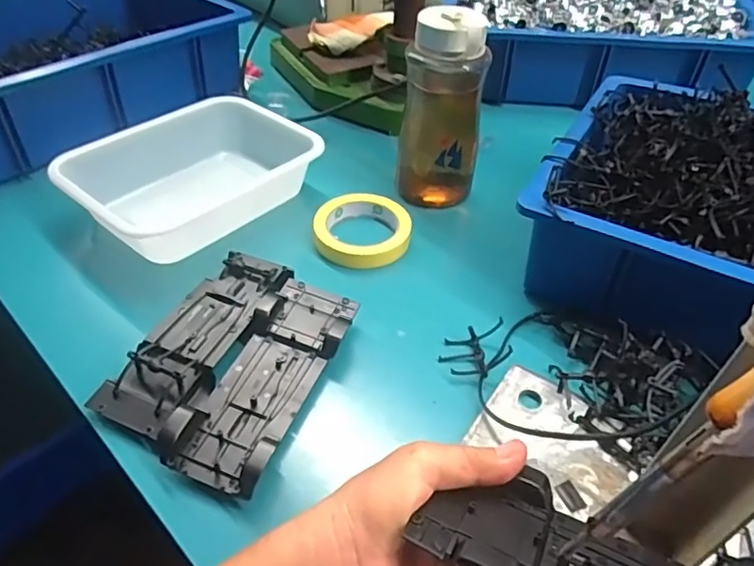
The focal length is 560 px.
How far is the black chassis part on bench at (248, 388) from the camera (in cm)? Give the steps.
Endpoints: (309, 286), (195, 480)
Real size ≈ 17.7 cm
Apparent size = √((309 − 195)² + (480 − 286)²) = 225 px
Distance = focal length × real size / apparent size = 560 × 17.7 / 225 = 44.1 cm
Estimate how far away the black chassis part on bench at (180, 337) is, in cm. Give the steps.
Endpoints: (118, 424), (280, 265)
Real size ≈ 19.0 cm
Apparent size = √((280 − 118)² + (424 − 265)²) = 227 px
Distance = focal length × real size / apparent size = 560 × 19.0 / 227 = 46.9 cm
